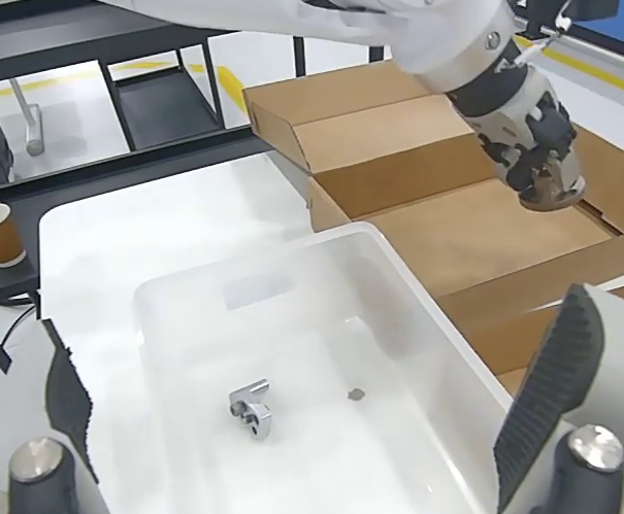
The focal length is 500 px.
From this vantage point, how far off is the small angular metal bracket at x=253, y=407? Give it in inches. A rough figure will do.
About 15 in from the camera.
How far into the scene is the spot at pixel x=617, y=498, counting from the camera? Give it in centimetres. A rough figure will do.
About 7 cm.
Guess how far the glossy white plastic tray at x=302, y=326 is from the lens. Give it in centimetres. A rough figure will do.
Somewhere near 43 cm.
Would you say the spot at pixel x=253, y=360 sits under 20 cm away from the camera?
no
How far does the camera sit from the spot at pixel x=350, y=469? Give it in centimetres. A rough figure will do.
Around 34 cm.
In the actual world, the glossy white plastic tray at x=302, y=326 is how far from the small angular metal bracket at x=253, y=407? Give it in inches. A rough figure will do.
Around 3 in, point to point.
